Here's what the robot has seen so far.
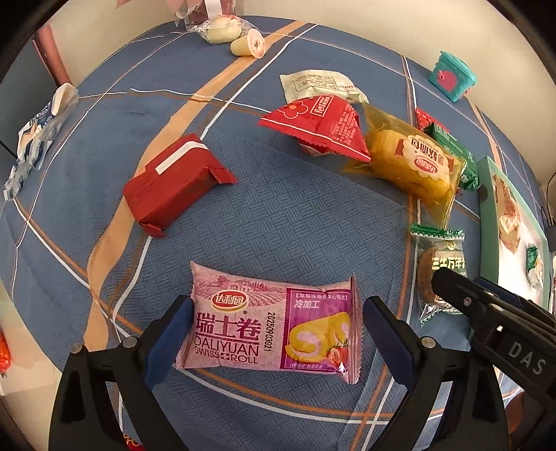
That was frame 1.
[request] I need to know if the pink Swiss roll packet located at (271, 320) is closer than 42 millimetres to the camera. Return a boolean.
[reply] false
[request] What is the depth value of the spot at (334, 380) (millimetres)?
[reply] about 116 millimetres
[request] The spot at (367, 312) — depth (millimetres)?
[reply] about 102 millimetres
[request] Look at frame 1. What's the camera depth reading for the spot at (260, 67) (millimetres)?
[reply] about 199 millimetres
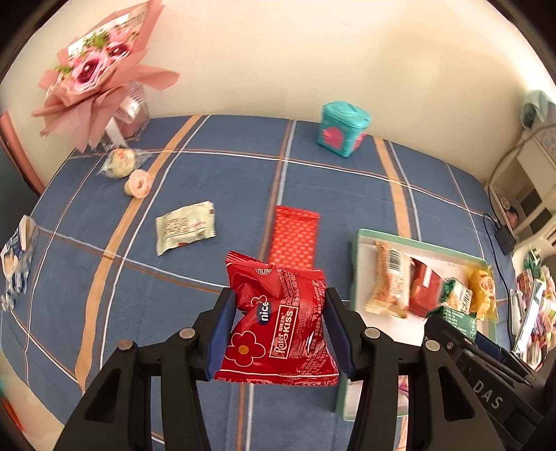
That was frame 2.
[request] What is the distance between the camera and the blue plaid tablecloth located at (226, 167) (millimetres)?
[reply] about 334 millimetres
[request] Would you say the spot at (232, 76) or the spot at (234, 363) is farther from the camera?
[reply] the spot at (232, 76)
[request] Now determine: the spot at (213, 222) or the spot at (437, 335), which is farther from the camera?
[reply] the spot at (213, 222)
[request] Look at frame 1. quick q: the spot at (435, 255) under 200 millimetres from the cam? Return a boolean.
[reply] true
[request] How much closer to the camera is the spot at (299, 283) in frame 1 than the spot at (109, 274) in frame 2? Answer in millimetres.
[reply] 95 millimetres
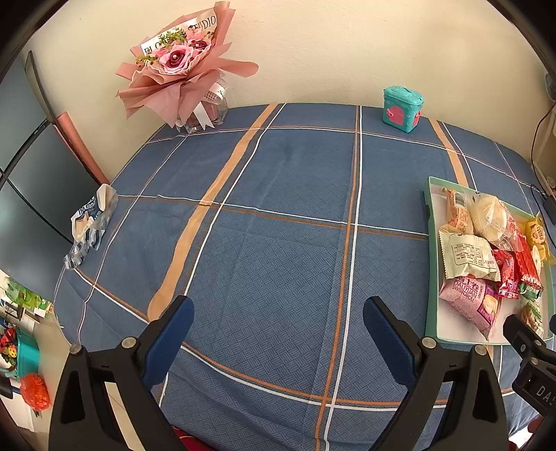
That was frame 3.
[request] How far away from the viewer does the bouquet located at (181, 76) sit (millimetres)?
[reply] about 317 millimetres
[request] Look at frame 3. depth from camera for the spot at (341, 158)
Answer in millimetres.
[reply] about 336 millimetres
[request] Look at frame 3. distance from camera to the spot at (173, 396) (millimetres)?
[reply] about 179 millimetres
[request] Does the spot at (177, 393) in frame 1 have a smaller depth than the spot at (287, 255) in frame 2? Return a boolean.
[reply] true
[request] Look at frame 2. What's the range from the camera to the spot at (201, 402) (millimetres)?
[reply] about 171 millimetres
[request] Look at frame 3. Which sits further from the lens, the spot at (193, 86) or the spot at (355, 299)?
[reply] the spot at (193, 86)
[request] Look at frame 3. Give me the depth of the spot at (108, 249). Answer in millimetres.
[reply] about 328 millimetres
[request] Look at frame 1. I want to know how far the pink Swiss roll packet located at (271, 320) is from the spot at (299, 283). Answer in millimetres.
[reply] about 41 millimetres
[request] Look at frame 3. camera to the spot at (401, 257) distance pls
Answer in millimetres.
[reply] about 229 millimetres
